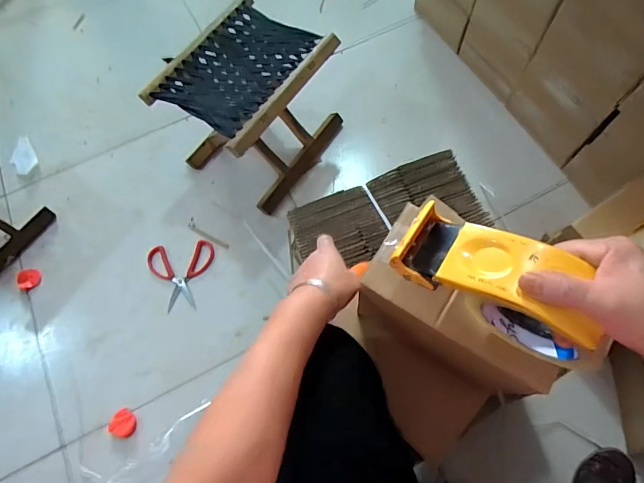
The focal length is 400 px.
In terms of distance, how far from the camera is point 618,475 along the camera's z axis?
663 millimetres

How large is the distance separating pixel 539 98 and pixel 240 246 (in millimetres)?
762

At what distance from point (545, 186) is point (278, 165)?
2.067 ft

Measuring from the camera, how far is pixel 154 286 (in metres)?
0.877

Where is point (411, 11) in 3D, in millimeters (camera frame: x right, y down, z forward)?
(264, -686, 1171)

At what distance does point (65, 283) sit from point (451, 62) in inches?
43.51

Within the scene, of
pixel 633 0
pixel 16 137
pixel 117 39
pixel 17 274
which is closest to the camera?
pixel 633 0

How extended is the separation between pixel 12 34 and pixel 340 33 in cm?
100.3

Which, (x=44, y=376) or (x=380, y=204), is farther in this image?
(x=44, y=376)

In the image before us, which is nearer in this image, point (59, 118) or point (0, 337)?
point (0, 337)

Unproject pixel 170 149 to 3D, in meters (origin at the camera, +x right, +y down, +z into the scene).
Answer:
(-0.388, -0.237, 1.025)

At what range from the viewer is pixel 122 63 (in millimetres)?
1146

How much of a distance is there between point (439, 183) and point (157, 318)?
624 millimetres

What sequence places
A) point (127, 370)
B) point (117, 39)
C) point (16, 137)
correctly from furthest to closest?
point (117, 39), point (16, 137), point (127, 370)

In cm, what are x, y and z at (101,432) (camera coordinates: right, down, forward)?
(-42.1, 36.4, 77.9)

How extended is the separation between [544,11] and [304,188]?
0.616m

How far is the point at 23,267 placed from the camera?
0.926m

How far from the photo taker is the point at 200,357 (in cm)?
81.7

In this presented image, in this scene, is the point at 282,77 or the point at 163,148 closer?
the point at 282,77

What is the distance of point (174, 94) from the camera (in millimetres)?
755

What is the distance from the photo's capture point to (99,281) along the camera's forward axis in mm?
885

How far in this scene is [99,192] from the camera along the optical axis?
989 mm

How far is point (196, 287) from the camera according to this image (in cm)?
87.3
